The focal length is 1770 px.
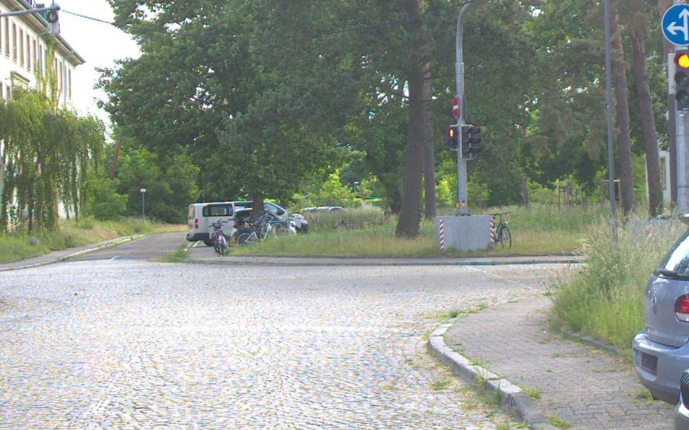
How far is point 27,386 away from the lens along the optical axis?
610 inches

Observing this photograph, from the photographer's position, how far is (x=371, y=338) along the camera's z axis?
20648mm

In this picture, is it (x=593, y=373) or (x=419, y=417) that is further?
(x=593, y=373)

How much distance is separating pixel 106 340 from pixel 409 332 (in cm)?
379

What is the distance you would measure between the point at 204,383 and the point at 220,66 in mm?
54563

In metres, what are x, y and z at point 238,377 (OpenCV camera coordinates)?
(-0.95, 1.46, 15.92)

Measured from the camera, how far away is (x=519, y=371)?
49.9 feet

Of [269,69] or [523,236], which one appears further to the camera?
[269,69]

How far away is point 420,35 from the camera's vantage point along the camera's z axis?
55204 millimetres

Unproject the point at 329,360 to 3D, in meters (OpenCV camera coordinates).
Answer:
(-0.15, 1.44, 17.71)

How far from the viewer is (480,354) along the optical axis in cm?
1717

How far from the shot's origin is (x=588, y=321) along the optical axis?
711 inches

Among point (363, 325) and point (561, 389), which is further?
point (363, 325)

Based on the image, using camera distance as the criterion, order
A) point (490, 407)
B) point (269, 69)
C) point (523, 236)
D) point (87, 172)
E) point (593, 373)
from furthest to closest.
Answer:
point (87, 172) > point (269, 69) > point (523, 236) > point (593, 373) > point (490, 407)

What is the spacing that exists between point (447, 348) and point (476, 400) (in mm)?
4164

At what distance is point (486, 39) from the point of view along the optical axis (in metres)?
49.8

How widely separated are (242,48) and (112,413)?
5169cm

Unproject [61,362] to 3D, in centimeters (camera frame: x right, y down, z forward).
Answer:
(-283, 147, 1768)

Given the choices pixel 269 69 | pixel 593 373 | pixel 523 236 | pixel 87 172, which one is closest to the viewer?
pixel 593 373

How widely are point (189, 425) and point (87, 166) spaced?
66.1 m

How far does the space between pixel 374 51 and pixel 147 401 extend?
40.4 metres

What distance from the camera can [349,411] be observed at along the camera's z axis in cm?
1326

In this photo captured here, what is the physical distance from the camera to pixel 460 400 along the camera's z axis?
1428cm
